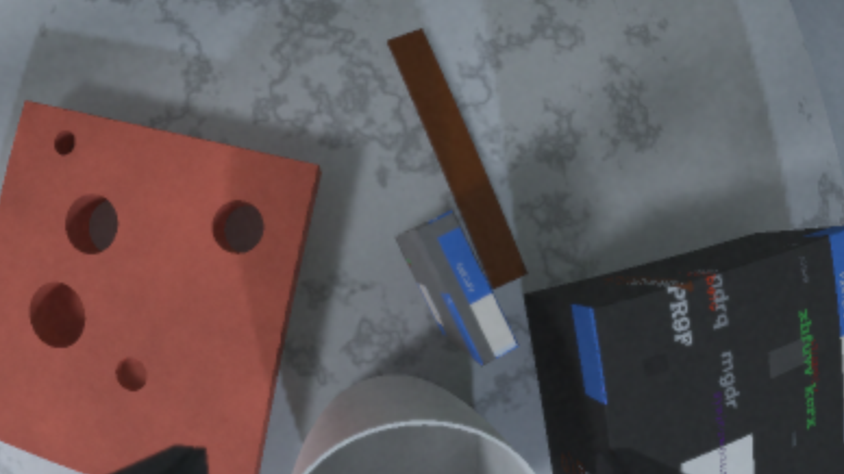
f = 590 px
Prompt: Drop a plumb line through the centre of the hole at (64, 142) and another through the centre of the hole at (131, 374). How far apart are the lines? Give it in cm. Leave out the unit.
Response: 11.2

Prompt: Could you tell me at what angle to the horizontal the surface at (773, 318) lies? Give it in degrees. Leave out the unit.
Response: 0

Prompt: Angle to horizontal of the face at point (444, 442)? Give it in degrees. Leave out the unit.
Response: 0

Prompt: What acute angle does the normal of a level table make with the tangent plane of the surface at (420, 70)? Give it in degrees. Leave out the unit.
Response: 90

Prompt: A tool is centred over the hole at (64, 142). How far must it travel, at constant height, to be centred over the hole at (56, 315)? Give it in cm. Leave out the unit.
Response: 8.1

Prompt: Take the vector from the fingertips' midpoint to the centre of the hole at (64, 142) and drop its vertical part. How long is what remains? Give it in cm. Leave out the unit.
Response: 17.3

